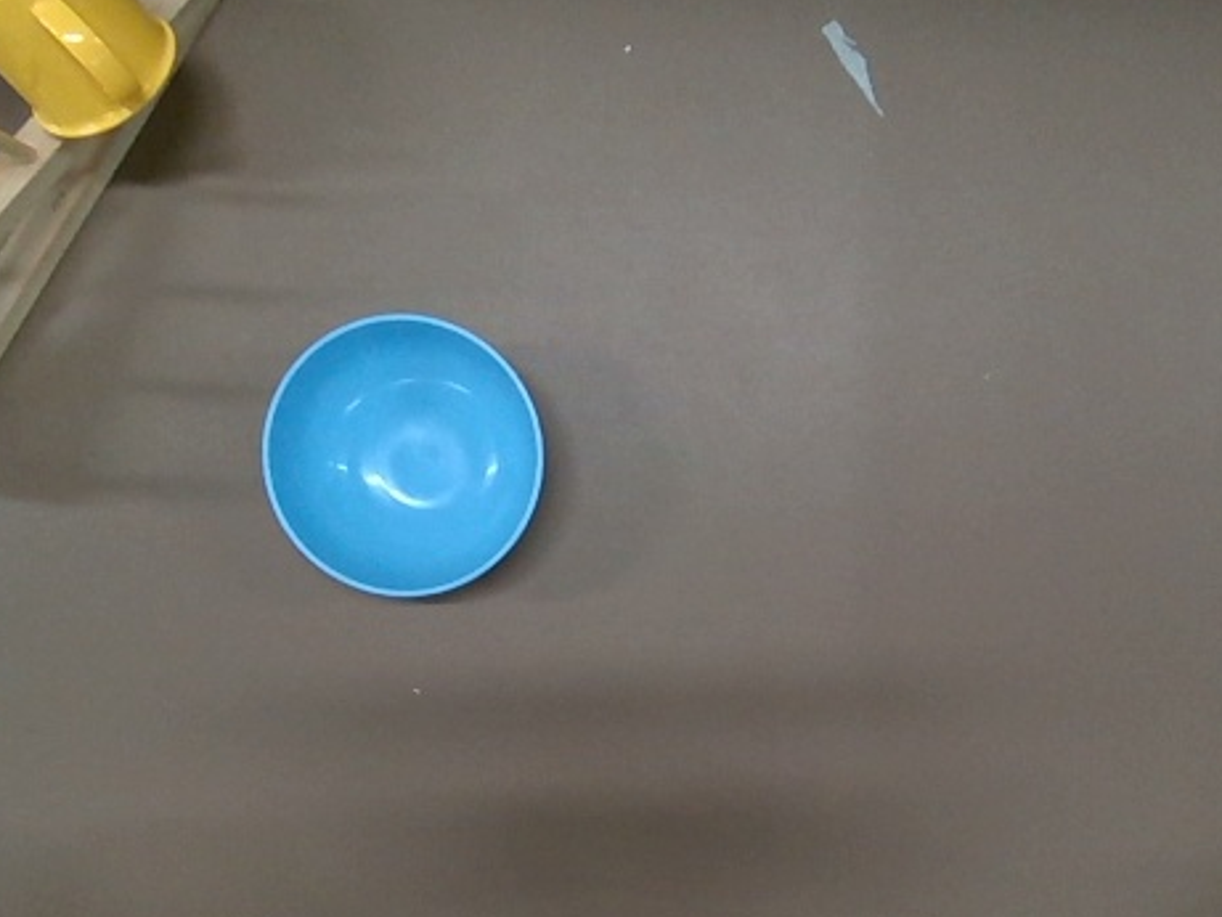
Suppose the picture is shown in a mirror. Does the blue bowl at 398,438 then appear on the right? yes
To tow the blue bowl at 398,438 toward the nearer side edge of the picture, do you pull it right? no
